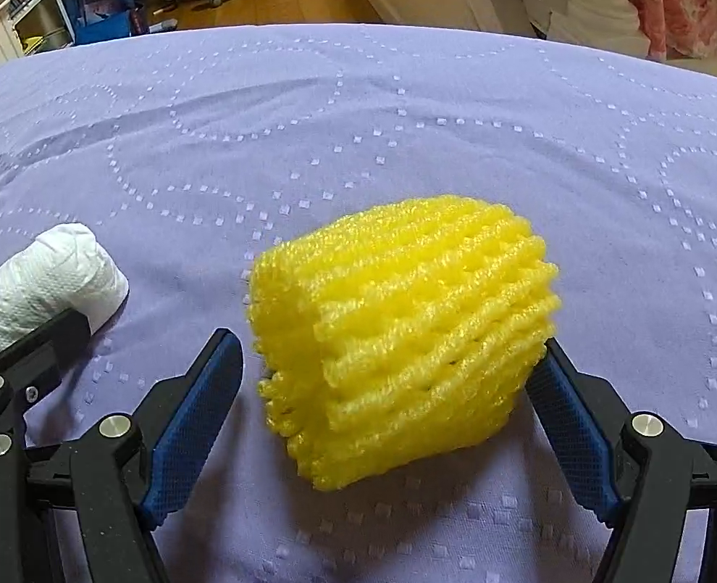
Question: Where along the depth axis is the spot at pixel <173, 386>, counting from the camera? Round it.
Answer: Roughly 9 cm

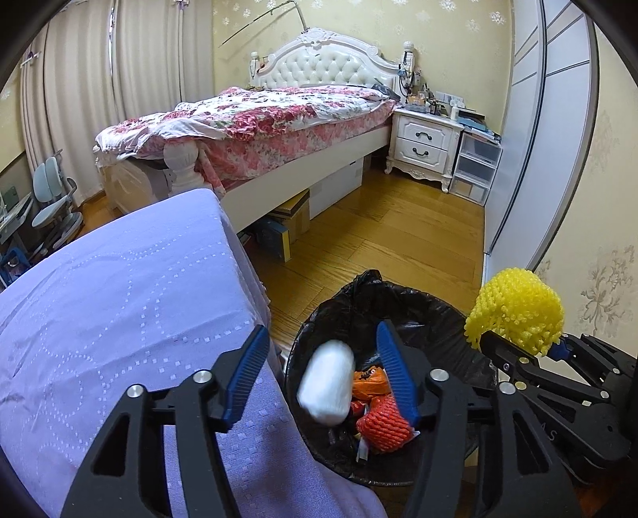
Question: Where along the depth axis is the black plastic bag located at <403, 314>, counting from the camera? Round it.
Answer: Roughly 36 cm

